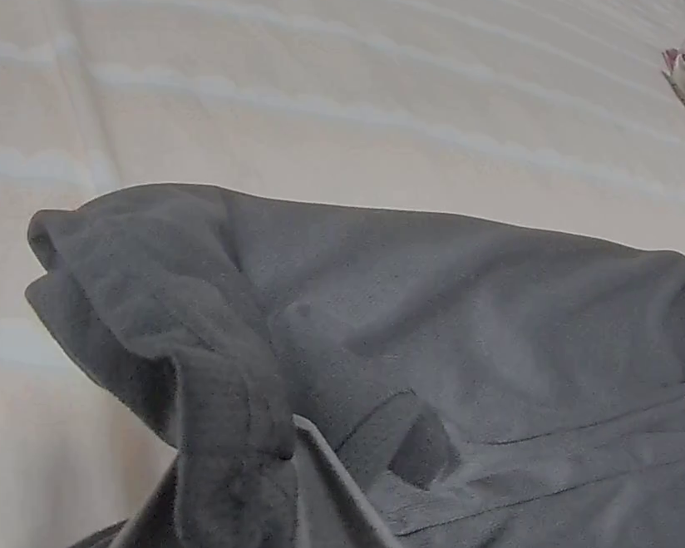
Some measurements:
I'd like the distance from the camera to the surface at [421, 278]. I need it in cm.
About 17.5 centimeters.
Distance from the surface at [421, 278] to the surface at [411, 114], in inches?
~4.8 inches
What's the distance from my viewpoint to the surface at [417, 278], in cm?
The surface at [417, 278] sits about 17.4 centimeters away.
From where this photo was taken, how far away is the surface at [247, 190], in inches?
Around 7.4 inches.
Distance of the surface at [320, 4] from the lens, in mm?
That's 272 millimeters.
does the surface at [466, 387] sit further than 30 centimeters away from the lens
No
